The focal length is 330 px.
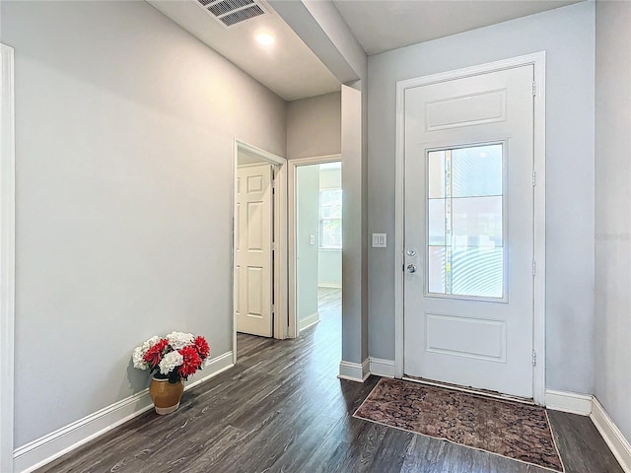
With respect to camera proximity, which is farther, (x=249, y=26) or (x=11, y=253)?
(x=249, y=26)

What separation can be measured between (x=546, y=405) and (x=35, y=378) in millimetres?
3188

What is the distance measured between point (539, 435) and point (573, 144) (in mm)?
1917

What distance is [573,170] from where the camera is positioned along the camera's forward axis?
2.31 metres

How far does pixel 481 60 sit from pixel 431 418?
2.67m

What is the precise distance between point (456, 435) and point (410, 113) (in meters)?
2.40

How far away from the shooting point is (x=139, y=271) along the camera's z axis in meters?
2.30

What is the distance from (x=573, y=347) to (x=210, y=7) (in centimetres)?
346

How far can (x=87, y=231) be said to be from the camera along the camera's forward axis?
6.52 feet

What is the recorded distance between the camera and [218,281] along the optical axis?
301 centimetres

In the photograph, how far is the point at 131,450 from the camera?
190cm

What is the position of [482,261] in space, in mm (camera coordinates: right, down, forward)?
(1304, 196, 2598)

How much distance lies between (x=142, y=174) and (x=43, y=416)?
1514 millimetres

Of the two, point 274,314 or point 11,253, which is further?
point 274,314

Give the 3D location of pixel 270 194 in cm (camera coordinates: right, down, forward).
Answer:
(-54, -50, 397)

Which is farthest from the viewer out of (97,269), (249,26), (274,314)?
(274,314)

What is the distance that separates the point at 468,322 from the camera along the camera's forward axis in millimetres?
2635

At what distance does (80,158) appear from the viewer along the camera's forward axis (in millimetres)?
1956

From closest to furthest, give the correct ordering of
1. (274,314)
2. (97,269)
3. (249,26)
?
1. (97,269)
2. (249,26)
3. (274,314)

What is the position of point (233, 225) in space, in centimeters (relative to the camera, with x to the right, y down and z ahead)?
(-78, -11, 317)

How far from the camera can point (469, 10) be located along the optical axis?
2395 mm

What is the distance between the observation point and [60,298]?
1.86 m

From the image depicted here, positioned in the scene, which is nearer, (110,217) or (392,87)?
(110,217)
